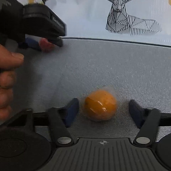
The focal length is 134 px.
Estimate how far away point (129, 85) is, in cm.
19.6
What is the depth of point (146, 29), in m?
0.273
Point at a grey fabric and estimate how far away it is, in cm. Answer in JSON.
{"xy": [158, 79], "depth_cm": 19.7}
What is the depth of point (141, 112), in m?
0.095
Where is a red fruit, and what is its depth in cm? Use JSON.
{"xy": [46, 45], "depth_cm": 24.9}
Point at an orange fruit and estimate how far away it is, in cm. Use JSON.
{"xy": [100, 105], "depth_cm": 14.9}
